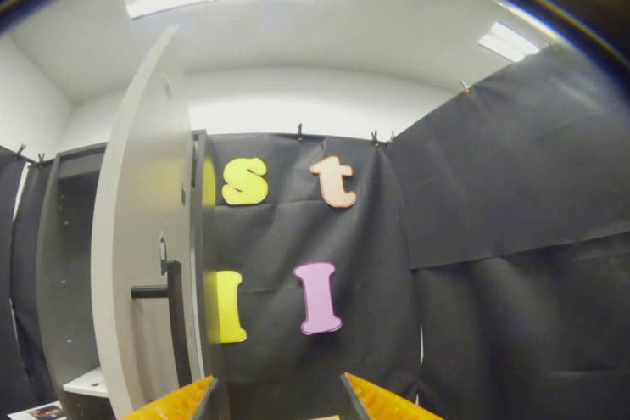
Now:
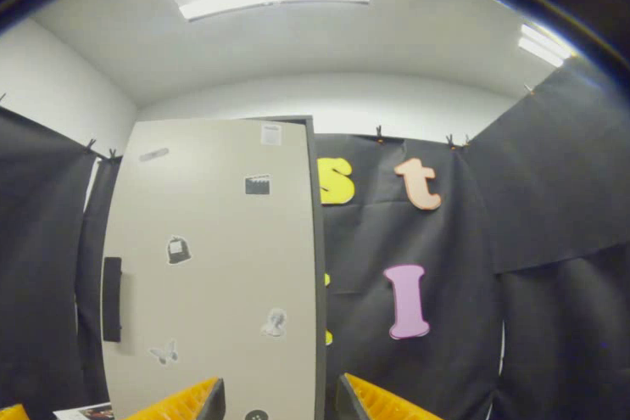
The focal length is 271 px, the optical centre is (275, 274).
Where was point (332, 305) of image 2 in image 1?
[245, 303]
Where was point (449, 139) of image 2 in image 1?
[374, 135]
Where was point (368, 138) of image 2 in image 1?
[287, 137]
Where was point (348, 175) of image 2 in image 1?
[262, 175]
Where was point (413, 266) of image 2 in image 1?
[323, 263]
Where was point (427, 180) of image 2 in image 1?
[344, 178]
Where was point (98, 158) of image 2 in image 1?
[28, 163]
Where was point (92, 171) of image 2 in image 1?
[22, 177]
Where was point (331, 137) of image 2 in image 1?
[249, 137]
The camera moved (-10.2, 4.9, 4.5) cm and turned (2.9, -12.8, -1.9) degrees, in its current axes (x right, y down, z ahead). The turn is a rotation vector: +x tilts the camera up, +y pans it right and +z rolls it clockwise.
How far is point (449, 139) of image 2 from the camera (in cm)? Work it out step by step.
Match in image 1: (374, 135)
Lens distortion: too large to triangulate
Depth ≈ 97.6 cm
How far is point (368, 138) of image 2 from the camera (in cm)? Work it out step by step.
Match in image 1: (287, 137)
Lens distortion: too large to triangulate
Depth ≈ 107.6 cm
